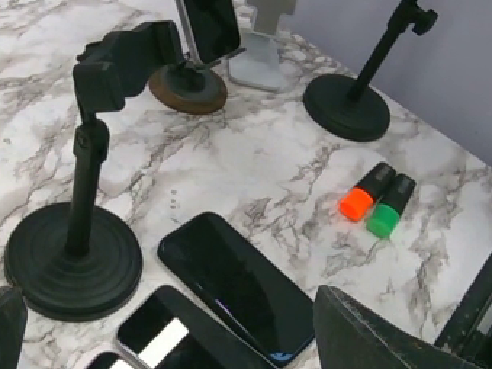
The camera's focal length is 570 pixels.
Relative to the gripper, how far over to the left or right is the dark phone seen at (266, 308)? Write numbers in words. Right seven centimetres.
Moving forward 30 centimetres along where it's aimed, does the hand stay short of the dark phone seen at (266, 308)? No.
